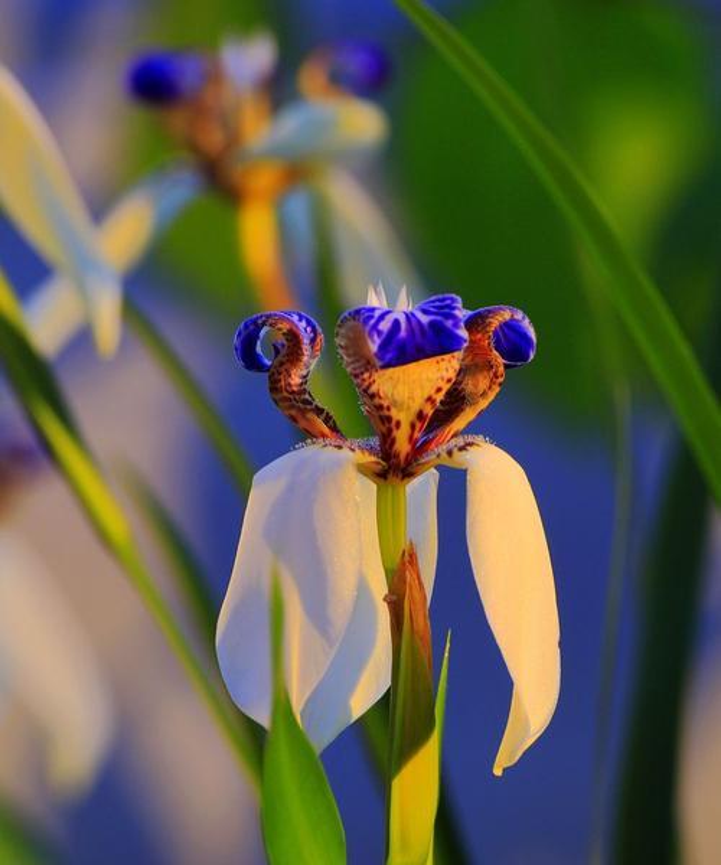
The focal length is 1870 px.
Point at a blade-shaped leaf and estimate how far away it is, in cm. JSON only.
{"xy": [192, 397], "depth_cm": 35.0}
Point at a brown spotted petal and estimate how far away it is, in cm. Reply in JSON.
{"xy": [403, 368], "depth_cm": 26.5}
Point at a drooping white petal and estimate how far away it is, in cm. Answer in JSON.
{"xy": [515, 590], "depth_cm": 24.8}
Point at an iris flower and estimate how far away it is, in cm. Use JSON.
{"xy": [348, 498], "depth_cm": 25.1}
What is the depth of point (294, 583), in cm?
24.5
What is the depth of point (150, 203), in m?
0.45
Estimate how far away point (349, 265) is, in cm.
45.6
